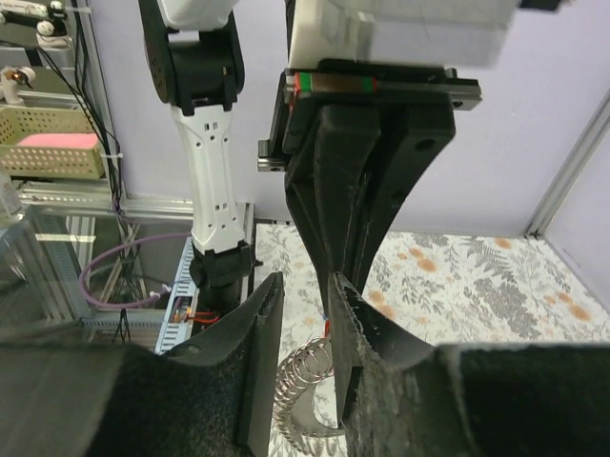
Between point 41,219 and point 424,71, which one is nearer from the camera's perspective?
point 424,71

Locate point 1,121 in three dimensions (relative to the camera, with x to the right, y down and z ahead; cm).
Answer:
(-76.9, -28.0, 92.5)

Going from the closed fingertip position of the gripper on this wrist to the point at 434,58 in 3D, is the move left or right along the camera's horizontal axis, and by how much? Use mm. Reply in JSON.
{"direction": "right", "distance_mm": 34}

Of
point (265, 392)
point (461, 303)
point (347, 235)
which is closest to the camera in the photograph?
point (265, 392)

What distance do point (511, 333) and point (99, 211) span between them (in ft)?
2.80

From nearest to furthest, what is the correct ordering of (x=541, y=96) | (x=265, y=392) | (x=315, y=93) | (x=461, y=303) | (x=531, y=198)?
1. (x=265, y=392)
2. (x=315, y=93)
3. (x=461, y=303)
4. (x=541, y=96)
5. (x=531, y=198)

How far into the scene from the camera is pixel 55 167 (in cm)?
84.0

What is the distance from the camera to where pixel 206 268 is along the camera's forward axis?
52.2 centimetres

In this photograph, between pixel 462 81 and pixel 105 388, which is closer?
pixel 105 388

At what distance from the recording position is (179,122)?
418 mm

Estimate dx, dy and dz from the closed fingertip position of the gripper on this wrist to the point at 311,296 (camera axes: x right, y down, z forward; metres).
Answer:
(0.006, 0.096, 0.523)

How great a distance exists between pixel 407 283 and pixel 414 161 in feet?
2.02

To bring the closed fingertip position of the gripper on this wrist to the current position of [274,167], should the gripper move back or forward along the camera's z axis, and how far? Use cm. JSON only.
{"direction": "forward", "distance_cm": 6.1}

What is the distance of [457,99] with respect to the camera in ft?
0.49

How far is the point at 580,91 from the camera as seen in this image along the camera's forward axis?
0.76 metres

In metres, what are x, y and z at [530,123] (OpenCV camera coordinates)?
(0.476, -0.235, 0.791)

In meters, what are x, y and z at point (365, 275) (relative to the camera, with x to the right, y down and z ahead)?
(0.030, 0.022, 0.194)

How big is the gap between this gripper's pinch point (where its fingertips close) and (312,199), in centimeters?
6.5

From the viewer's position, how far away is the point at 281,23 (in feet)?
2.12

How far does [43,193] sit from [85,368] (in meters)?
0.96

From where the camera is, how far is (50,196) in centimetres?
80.3

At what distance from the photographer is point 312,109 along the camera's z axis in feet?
0.45

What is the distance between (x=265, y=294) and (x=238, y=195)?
76.7 centimetres

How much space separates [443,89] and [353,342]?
0.11 metres

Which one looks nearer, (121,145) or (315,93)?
(315,93)

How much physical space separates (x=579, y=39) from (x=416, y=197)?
0.42 metres

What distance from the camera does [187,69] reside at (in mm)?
382
